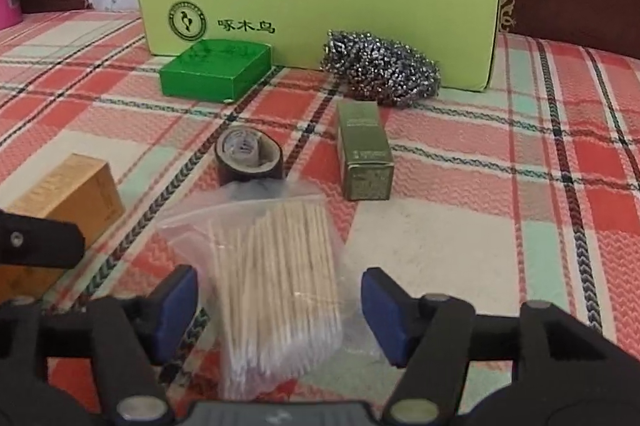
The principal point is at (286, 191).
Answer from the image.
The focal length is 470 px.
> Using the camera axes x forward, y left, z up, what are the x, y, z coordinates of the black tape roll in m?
0.220, 0.014, 0.004
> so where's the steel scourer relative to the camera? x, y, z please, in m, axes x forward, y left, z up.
0.272, -0.061, 0.060
